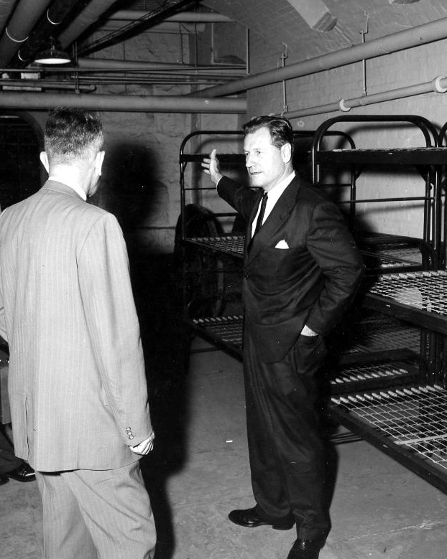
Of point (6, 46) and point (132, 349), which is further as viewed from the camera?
point (6, 46)

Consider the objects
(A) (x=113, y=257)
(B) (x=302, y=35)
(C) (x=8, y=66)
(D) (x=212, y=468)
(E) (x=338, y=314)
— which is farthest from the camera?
(C) (x=8, y=66)

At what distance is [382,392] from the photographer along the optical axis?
3775 mm

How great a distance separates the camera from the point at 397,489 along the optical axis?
12.0 feet

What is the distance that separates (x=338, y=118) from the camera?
3.78 m

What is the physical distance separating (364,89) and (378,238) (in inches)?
73.8

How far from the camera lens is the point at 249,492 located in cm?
368

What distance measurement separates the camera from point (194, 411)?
4993 millimetres

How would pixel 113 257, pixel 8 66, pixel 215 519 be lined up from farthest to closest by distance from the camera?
pixel 8 66, pixel 215 519, pixel 113 257

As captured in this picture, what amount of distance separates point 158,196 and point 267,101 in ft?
8.77

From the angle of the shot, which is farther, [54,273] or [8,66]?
[8,66]

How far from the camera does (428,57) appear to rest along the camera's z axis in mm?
5374

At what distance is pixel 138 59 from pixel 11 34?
341cm

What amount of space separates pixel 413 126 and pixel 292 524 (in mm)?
3719

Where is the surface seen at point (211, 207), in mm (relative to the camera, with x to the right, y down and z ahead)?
(-183, -1111, 10077)

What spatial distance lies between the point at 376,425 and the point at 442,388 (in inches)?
22.9

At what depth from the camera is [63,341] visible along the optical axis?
203 cm

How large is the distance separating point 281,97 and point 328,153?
180 inches

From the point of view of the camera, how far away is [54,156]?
81.9 inches

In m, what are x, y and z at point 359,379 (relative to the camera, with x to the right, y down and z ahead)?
(0.83, 0.61, 3.98)

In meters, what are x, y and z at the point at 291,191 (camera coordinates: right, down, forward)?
(0.30, -0.40, 2.92)

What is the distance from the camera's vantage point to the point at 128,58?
9638 mm

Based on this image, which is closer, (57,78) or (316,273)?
(316,273)
